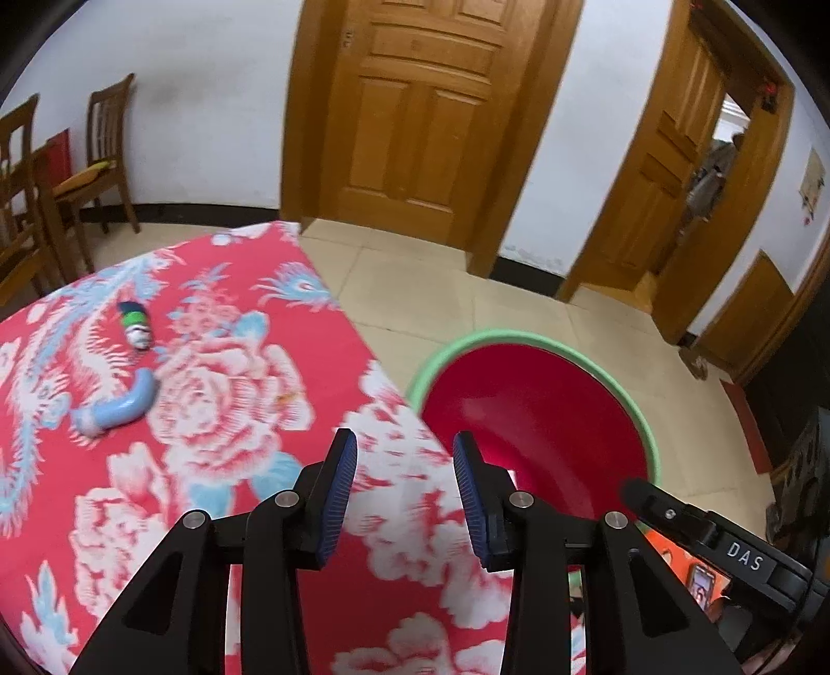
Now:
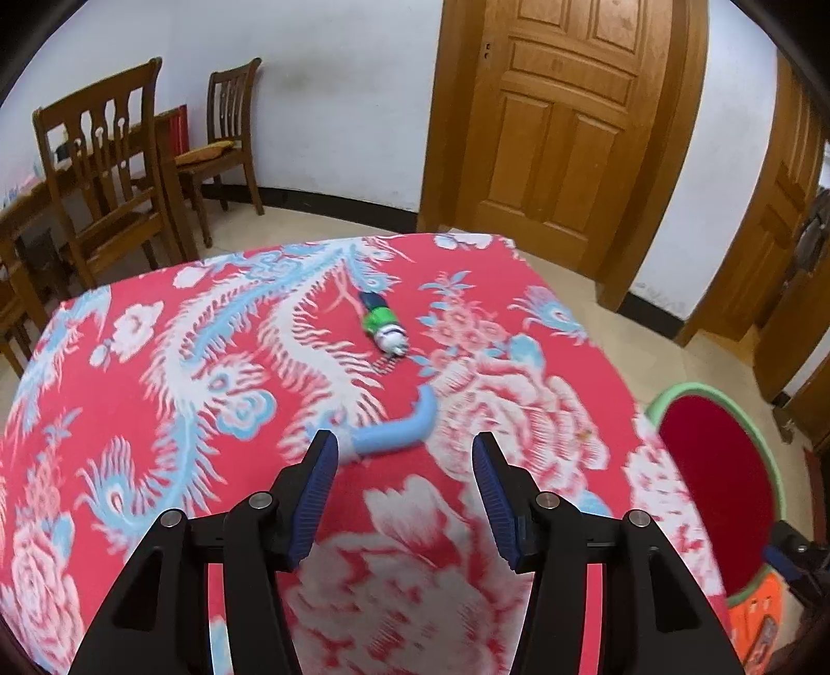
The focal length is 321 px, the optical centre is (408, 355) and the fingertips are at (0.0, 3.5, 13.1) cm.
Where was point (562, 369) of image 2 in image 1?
[284, 338]
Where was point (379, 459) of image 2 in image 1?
[118, 430]
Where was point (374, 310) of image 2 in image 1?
[127, 315]
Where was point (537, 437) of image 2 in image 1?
[237, 403]
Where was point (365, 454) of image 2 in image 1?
[109, 428]
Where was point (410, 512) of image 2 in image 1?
[132, 470]
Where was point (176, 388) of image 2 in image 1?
[23, 402]
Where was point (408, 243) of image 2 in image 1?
[190, 247]
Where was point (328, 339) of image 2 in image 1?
[107, 344]
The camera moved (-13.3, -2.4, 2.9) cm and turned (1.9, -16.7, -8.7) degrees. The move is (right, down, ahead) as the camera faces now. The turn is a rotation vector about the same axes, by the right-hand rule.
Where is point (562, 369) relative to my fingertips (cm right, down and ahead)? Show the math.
Same point in image 1: (284, 338)
Lens distortion: too large to triangulate
Estimated depth ≈ 21.3 cm
Right of the camera ≈ 11.1 cm
Down from the camera ≈ 1.0 cm
Offset = (right, down, depth) − fingertips = (11.1, 1.0, 21.3) − (0.0, 3.5, 13.1) = (11.1, -2.5, 8.2) cm
Would the fingertips close on that exact spot? no
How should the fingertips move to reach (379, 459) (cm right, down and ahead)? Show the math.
Same point in image 1: (118, 430)
Lens distortion: too large to triangulate
Estimated depth ≈ 16.0 cm
Right of the camera ≈ -1.5 cm
Down from the camera ≈ 5.4 cm
Offset = (right, down, depth) − fingertips = (-1.5, 5.4, 16.0) − (0.0, 3.5, 13.1) = (-1.5, 1.9, 2.9) cm
Would the fingertips close on that exact spot? no
